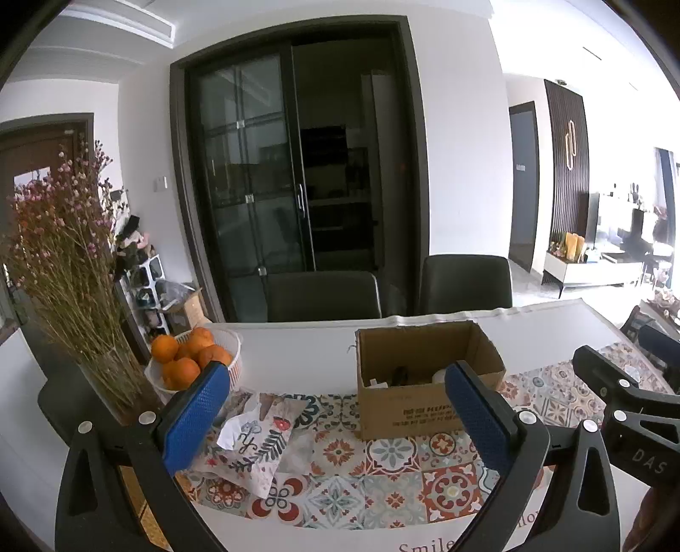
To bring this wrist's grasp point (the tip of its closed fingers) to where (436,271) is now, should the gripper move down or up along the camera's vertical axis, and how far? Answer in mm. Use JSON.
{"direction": "up", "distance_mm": 99}

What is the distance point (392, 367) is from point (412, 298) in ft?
4.639

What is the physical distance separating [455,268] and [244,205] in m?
1.325

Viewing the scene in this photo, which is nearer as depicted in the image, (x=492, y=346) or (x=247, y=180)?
(x=492, y=346)

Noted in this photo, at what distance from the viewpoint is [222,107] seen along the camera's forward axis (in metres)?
1.274

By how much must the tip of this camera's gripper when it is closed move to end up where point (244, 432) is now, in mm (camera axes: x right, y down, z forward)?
(-152, 201, 234)

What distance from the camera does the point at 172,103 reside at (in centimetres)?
114.4

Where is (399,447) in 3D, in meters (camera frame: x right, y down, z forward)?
(0.109, 0.278, 0.388)

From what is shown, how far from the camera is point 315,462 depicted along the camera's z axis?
0.377m

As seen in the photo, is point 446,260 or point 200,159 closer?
point 446,260

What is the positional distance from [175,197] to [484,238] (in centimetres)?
205.4

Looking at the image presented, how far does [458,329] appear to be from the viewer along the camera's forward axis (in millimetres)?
460

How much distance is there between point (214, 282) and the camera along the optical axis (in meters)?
1.802

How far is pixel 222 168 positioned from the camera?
1.462 m

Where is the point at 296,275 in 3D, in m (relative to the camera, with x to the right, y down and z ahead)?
(-0.134, -0.043, 0.849)

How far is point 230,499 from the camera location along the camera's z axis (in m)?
0.301

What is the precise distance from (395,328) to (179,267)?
1.744 m

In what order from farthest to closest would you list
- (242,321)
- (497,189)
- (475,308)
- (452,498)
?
(242,321) → (497,189) → (475,308) → (452,498)

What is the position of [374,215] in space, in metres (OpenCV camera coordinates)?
(0.248, -0.489, 1.685)

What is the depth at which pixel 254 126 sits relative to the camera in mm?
1340

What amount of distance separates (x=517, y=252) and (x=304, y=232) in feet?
10.507

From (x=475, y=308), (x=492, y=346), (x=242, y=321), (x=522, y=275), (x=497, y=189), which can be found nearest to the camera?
(x=492, y=346)

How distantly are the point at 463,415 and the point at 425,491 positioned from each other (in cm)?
35.2

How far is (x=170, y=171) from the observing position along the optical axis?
1361 mm

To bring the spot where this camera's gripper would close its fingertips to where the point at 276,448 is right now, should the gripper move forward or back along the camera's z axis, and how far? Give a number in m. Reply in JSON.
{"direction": "forward", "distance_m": 0.239}

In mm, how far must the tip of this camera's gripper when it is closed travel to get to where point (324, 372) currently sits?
487

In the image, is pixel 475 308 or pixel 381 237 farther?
pixel 381 237
